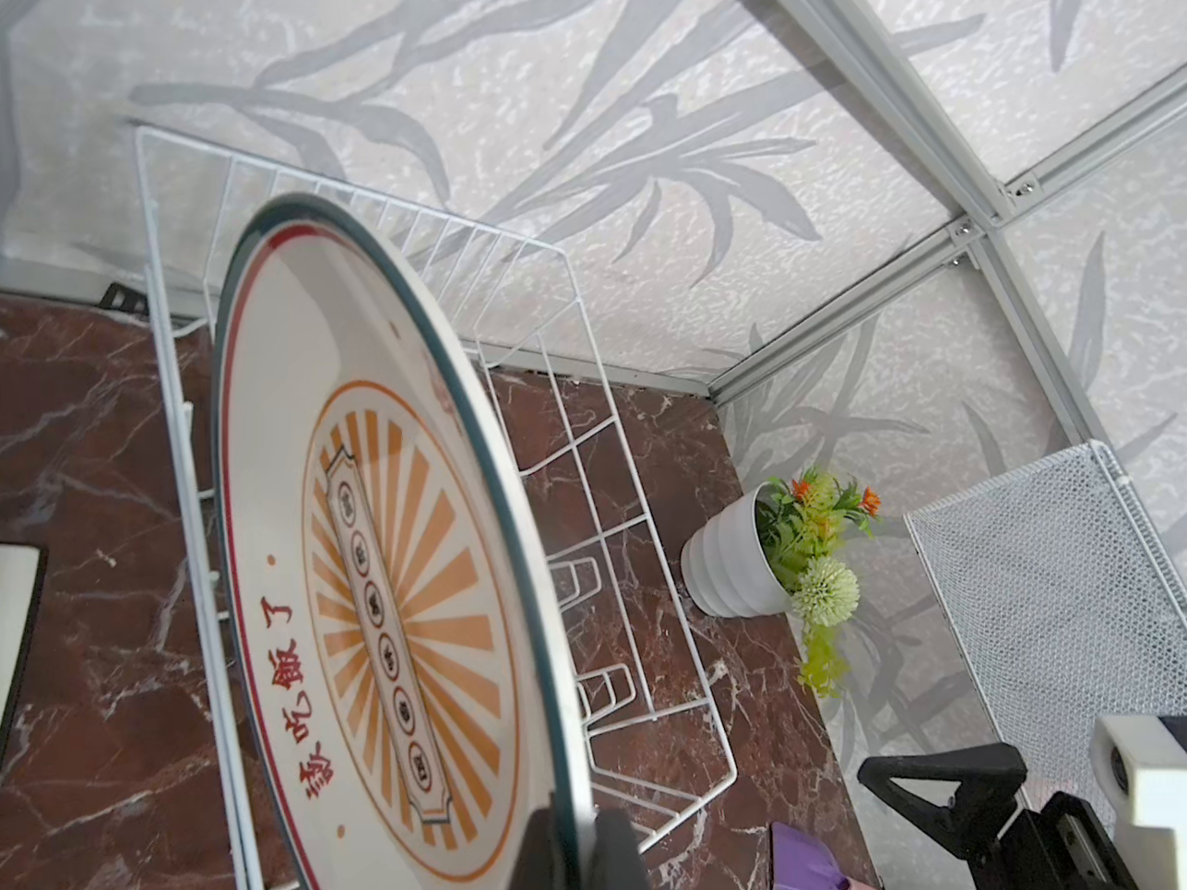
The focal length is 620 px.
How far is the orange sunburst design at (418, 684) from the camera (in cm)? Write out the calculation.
Physical span ≈ 10.9 cm
Edge pixels: (374, 385), (448, 879)
Span in the image = √((448 − 374)² + (879 − 385)²) = 500 px
Distance = focal length × physical span ÷ span in the image = 620 × 10.9 ÷ 500 = 13.5 cm
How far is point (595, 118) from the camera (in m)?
0.45
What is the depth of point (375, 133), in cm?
40.7
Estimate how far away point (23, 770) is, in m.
0.30
